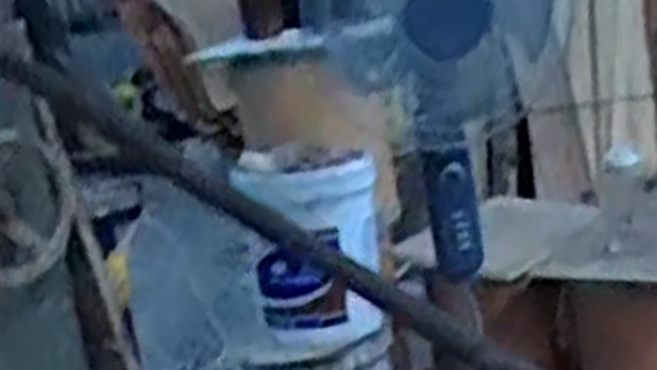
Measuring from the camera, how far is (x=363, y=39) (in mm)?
1799

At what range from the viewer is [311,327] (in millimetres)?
2570

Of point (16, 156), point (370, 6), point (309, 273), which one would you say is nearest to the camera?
point (16, 156)

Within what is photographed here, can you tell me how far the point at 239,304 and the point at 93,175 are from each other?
1.515 ft

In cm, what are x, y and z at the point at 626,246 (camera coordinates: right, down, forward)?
(61.1, 12.7, 258.6)

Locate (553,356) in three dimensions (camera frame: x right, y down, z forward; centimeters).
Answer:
(47.6, 36.3, 267.8)

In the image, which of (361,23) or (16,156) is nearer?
(16,156)

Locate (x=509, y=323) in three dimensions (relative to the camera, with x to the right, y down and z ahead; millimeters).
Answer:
(368, 281, 2568)

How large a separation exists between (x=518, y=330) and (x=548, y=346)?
3.25 inches

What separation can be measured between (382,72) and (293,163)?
2.407ft

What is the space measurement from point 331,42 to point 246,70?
0.765 m

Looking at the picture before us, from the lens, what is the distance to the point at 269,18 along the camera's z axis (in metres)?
2.935

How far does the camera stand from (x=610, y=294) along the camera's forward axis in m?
2.545

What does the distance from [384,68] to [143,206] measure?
1.210 metres

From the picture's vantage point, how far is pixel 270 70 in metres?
2.441

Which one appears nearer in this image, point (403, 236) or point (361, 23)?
point (361, 23)

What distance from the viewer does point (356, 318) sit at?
250.6 centimetres

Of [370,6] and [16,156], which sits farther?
[370,6]

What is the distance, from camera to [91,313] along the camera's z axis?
4.953 ft

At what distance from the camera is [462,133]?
2.028 metres

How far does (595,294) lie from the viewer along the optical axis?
2.543 m

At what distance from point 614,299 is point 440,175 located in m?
0.688

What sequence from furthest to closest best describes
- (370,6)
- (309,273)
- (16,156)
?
(309,273), (370,6), (16,156)
